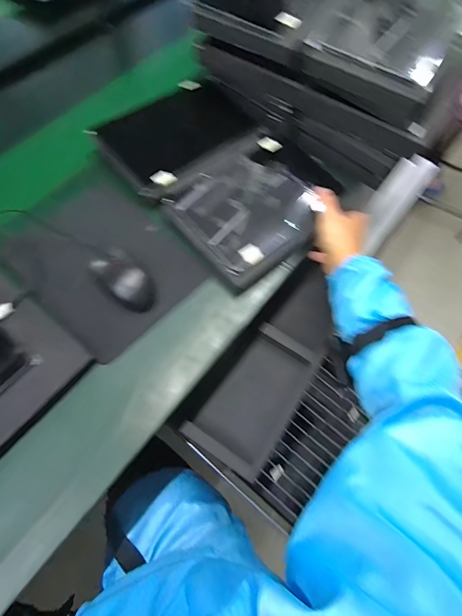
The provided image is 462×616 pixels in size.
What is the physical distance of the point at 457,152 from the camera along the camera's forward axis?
1513 mm

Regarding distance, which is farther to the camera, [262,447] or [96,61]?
[96,61]

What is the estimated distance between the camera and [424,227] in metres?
1.50

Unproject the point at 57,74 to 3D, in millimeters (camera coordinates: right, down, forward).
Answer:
(-382, -512, 747)

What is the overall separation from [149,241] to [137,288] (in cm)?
9.5

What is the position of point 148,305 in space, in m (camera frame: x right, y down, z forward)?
(-0.120, -0.004, 0.497)

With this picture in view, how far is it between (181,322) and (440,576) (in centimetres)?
38.1

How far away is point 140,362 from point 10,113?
621 mm

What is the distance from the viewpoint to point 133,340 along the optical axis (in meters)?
0.48

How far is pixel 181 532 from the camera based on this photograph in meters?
0.54

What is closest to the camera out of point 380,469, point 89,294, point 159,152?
point 380,469

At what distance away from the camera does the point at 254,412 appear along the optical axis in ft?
1.75

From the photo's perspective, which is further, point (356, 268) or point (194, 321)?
point (194, 321)

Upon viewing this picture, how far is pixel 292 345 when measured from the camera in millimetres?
573

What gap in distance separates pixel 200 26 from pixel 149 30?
1.266ft

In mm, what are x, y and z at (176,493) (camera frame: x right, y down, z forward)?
(-93, 318, 585)

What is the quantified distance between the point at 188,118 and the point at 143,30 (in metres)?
0.39

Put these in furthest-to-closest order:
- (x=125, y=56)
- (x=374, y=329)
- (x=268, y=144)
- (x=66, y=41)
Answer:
(x=125, y=56)
(x=66, y=41)
(x=268, y=144)
(x=374, y=329)

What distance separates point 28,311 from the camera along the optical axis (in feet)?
1.48

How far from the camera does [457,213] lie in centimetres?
144.0

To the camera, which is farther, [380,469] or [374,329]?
[374,329]

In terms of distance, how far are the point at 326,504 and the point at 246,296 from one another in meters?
0.30

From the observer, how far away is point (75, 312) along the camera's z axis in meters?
0.47
